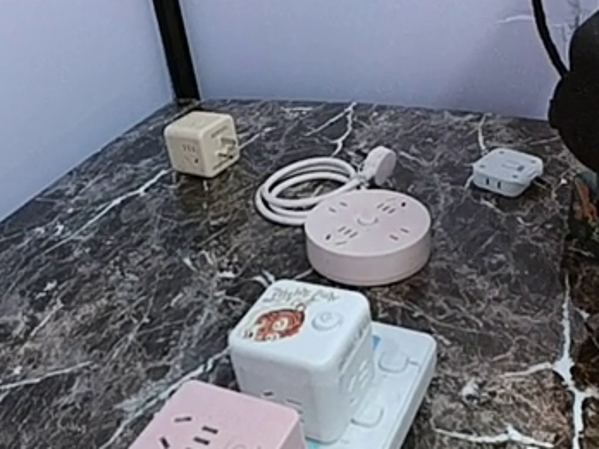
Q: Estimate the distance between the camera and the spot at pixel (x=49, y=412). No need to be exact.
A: Around 36 cm
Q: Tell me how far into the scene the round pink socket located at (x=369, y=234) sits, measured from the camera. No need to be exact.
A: Around 45 cm
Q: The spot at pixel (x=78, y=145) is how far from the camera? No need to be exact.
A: Around 77 cm
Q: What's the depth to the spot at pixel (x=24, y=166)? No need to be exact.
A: Around 69 cm
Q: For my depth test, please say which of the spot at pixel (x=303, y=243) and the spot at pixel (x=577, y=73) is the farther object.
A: The spot at pixel (x=303, y=243)
